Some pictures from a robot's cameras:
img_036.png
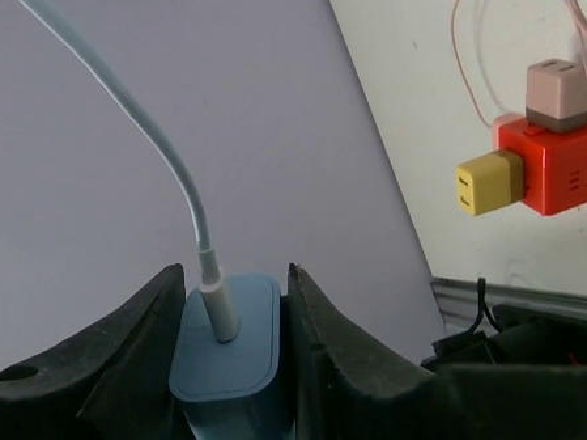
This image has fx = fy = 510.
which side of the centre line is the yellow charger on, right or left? right
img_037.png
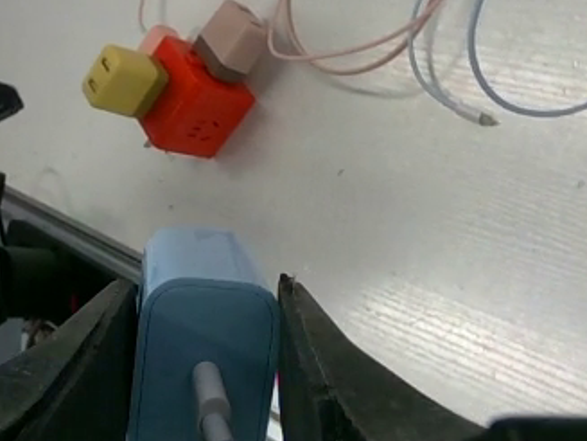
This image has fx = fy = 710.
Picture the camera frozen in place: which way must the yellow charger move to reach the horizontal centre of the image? right
